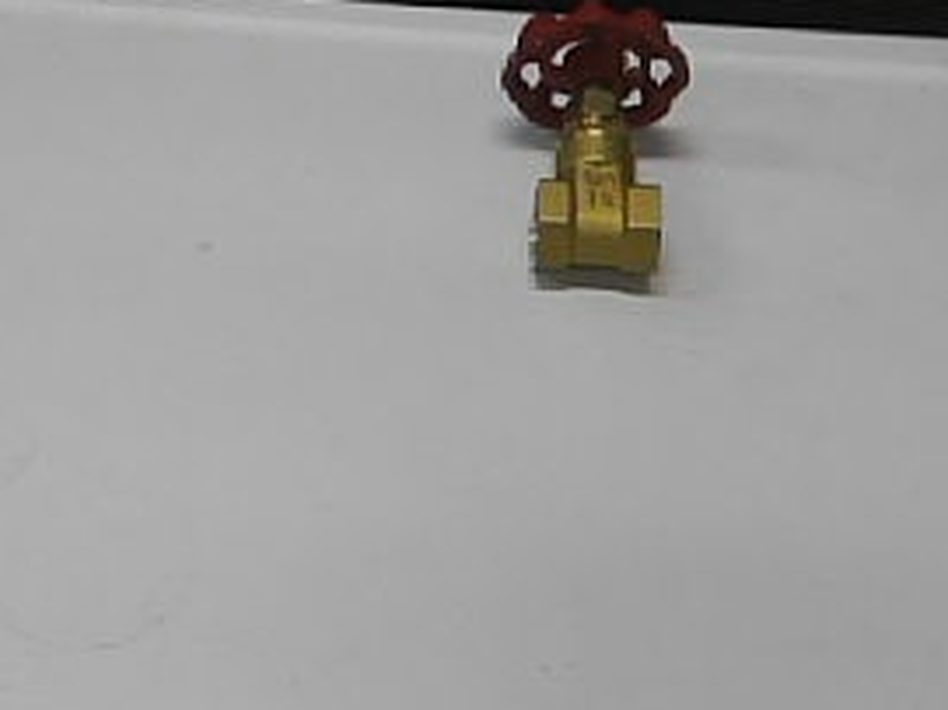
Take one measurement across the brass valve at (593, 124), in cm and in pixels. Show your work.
Real size ≈ 7.4 cm
Endpoints: (588, 265), (599, 0)
Apparent size = sqrt((599 - 588)^2 + (265 - 0)^2) = 265 px
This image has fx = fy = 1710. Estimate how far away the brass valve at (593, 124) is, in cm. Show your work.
Depth = focal length * real size / apparent size = 1710 * 7.4 / 265 = 47.8 cm
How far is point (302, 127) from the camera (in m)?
0.501
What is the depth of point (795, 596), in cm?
40.8
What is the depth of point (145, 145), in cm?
49.2
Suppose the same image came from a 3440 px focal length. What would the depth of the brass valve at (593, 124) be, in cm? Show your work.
Depth = focal length * real size / apparent size = 3440 * 7.4 / 265 = 96.1 cm
